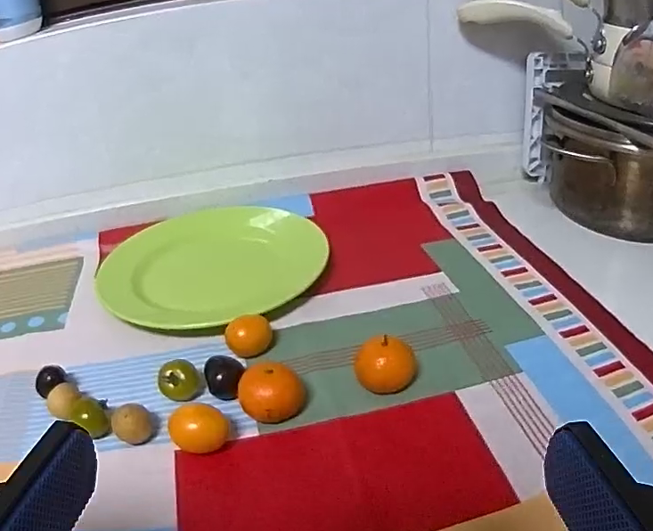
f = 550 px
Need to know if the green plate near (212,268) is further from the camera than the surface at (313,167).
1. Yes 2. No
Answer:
2.
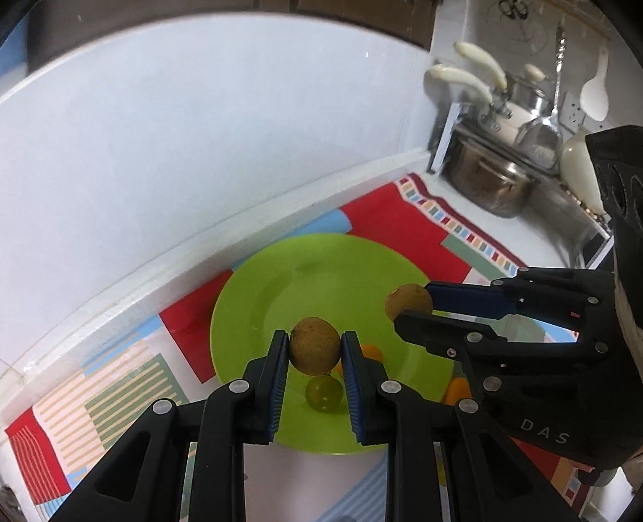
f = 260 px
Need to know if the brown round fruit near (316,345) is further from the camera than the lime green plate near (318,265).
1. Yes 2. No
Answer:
2.
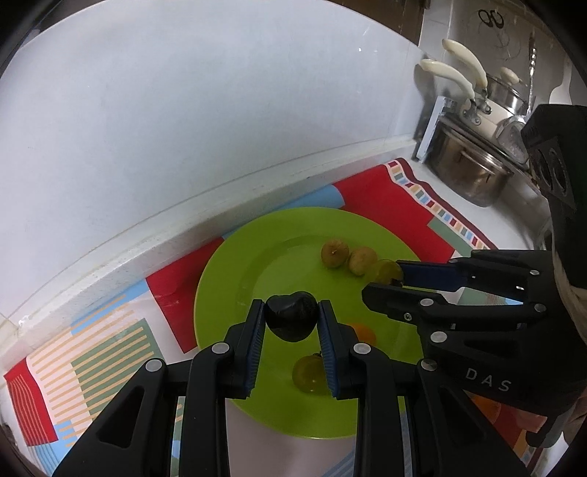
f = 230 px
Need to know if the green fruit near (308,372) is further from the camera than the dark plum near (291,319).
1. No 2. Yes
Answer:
2.
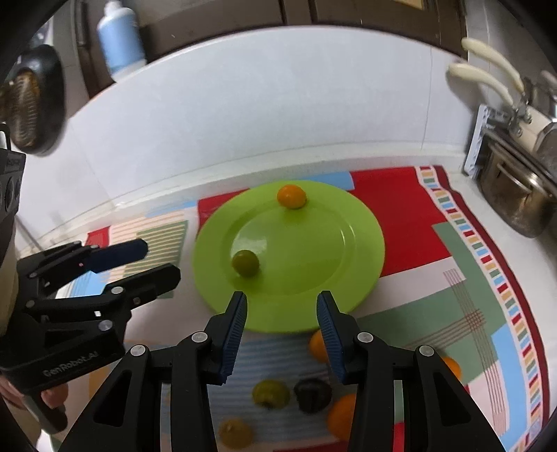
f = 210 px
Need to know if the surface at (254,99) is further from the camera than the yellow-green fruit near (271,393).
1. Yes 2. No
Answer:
1.
